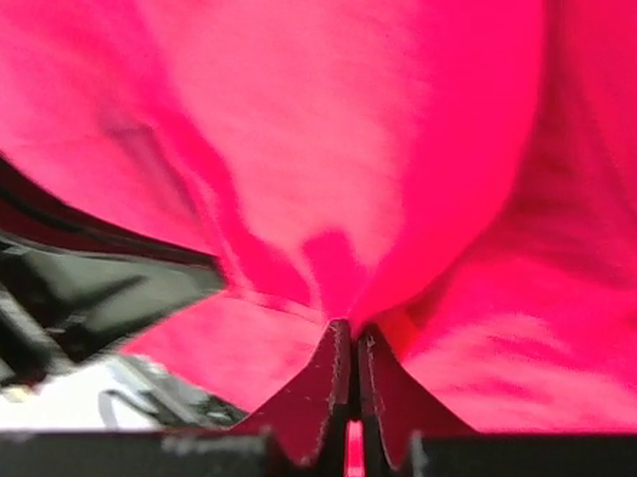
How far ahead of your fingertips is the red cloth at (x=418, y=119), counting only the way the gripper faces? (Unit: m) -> 0.045 metres
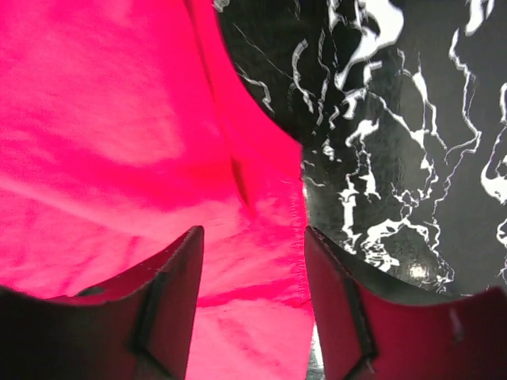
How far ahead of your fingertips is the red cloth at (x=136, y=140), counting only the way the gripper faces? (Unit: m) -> 0.079 metres
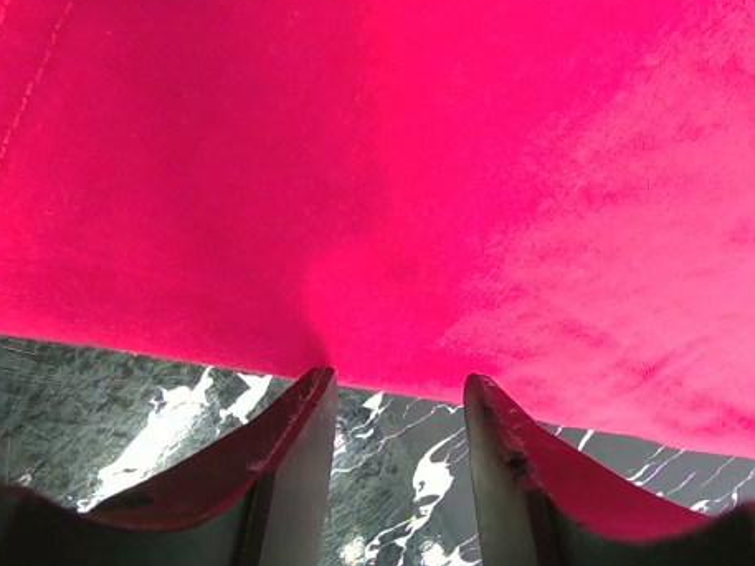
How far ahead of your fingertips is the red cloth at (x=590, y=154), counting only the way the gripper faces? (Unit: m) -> 0.043 metres
